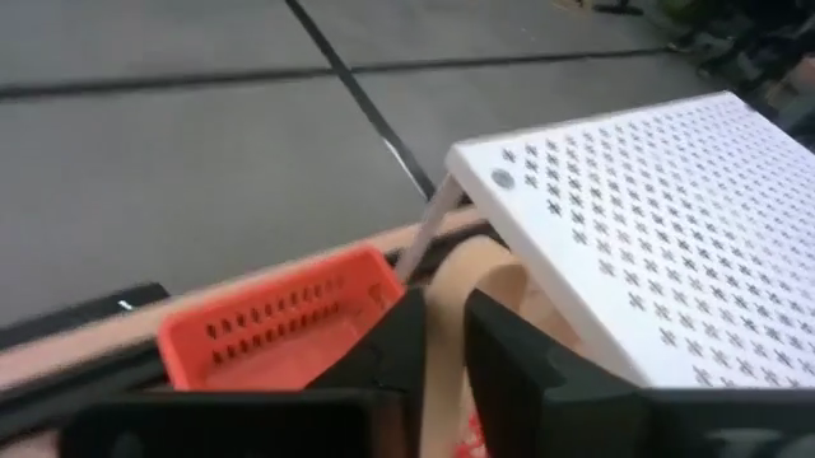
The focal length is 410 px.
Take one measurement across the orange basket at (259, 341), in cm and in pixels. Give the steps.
Actual size ≈ 11.2 cm
Edge pixels: (170, 375), (403, 290)
Apparent size = √((403 - 170)² + (375 - 290)²) = 248 px
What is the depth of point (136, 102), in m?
1.485
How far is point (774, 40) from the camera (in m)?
3.119
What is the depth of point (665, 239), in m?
0.188
